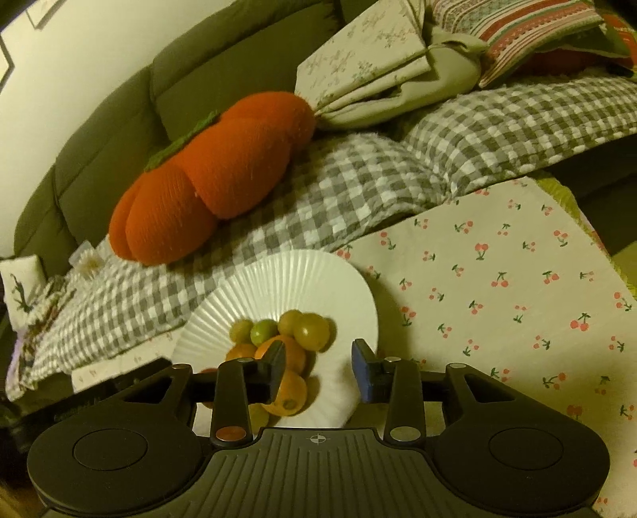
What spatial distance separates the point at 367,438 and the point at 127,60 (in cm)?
122.0

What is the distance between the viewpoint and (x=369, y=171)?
326 mm

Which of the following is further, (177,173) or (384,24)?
(384,24)

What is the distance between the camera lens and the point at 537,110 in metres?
0.256

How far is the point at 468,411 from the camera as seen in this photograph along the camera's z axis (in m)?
0.061

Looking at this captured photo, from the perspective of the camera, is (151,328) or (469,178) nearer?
(469,178)

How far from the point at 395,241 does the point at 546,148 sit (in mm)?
230

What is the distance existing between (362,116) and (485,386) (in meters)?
0.429

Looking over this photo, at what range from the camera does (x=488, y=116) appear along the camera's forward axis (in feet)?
0.924

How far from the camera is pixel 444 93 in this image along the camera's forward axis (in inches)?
13.27

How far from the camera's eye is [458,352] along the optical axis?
193 millimetres

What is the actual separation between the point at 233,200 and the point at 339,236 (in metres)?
0.124

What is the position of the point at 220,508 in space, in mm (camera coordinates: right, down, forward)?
(-16, 38, 36)

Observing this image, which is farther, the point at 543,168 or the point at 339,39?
the point at 339,39

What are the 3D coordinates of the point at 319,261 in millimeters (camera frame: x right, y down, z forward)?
(0, -13, 267)

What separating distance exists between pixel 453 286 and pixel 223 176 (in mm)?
252

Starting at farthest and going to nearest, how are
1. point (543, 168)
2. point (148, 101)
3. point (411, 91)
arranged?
point (148, 101) > point (411, 91) > point (543, 168)

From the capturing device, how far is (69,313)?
1.549 ft

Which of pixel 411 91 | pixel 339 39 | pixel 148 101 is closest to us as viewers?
pixel 411 91

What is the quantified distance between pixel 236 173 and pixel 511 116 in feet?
1.104

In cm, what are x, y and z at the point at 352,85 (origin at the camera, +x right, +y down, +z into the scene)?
(5.1, -28.8, 38.2)

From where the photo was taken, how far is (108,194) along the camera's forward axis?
77.1 centimetres

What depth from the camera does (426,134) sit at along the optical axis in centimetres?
35.4
